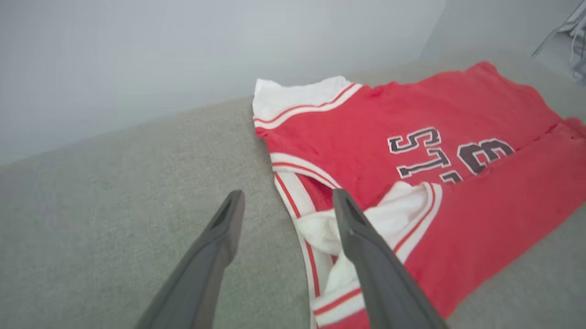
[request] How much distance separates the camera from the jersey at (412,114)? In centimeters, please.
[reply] About 29.9 cm.
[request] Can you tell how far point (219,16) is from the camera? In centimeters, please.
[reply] About 36.6 cm.
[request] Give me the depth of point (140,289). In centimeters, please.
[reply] About 16.4 cm.
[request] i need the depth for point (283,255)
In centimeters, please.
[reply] About 18.6 cm.
